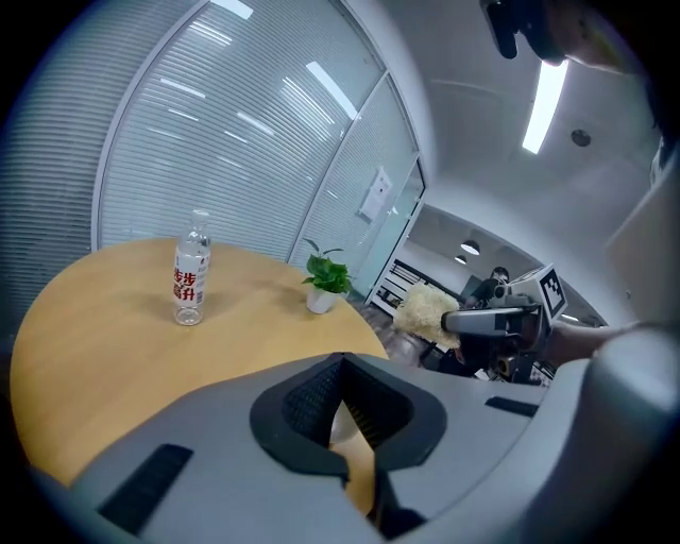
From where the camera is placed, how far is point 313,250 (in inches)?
48.84

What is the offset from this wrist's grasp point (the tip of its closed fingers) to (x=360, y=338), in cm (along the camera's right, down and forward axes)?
(6.1, 16.6, 40.2)

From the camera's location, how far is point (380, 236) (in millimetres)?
2044

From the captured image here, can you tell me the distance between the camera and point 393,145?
4.128ft

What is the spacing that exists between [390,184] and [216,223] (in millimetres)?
1610

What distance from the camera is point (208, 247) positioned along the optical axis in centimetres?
24.0

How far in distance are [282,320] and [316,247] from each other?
0.833ft

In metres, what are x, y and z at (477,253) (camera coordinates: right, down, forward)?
(3.285, -0.470, 3.138)

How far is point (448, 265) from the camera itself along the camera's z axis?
12.043ft

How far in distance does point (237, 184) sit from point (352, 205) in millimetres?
913

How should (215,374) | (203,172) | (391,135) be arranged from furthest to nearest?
1. (391,135)
2. (203,172)
3. (215,374)

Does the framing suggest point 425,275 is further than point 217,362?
Yes

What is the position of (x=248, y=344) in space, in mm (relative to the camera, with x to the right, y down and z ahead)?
(-194, 152, 296)

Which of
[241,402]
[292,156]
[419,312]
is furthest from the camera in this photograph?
[292,156]

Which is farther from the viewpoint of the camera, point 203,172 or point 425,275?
point 425,275

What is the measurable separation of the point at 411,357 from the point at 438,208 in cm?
235.4

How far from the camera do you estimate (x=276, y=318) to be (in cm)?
41.7

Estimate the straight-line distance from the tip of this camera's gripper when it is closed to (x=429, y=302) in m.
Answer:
0.117

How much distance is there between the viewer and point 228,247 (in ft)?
2.212

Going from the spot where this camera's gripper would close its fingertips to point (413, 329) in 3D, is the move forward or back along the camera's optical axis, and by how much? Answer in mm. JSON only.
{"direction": "forward", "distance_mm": 68}

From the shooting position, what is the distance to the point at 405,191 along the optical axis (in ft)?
6.635

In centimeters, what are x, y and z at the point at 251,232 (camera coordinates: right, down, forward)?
(-48.7, -22.5, 80.3)

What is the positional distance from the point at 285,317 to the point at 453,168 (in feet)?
10.563

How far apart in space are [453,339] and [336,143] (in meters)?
1.182

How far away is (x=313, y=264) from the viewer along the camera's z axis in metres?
0.547

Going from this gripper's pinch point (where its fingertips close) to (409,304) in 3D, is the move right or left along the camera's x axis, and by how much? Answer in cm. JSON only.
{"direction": "right", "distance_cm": 7.2}

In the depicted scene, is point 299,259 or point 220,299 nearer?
point 220,299
